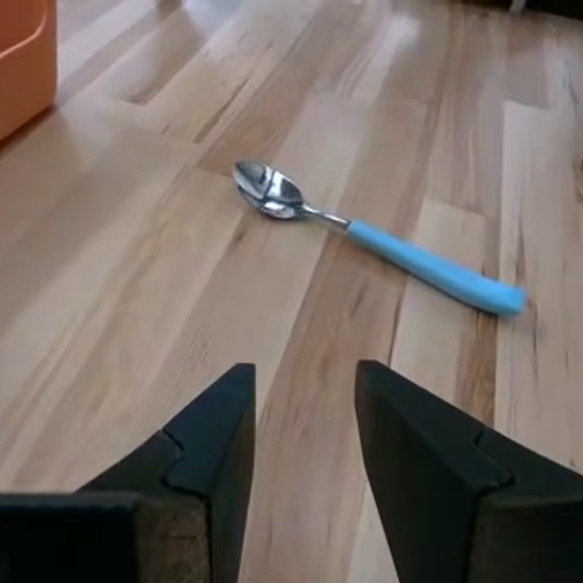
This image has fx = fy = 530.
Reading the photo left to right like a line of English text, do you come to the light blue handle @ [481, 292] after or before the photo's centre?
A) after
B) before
A) after
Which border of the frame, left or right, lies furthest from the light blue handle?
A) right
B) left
B) left
